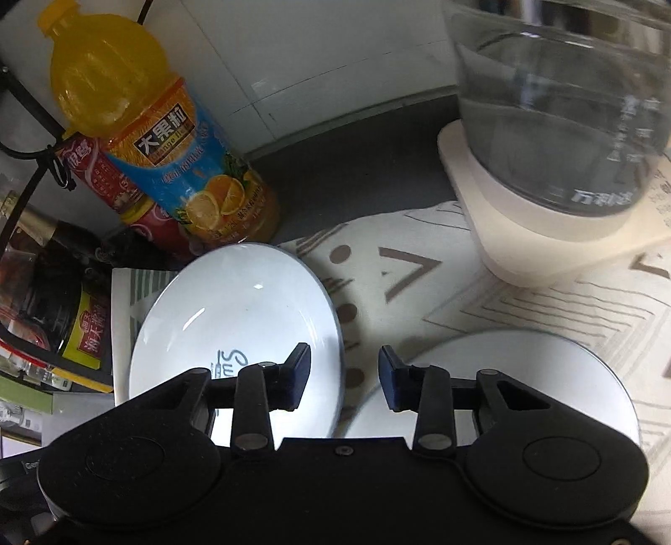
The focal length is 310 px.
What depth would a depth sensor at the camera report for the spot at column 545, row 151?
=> 11.7 cm
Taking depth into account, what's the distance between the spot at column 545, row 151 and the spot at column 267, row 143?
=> 23.8 cm
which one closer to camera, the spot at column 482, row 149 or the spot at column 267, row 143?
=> the spot at column 482, row 149
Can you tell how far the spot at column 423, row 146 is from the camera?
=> 24.8 cm
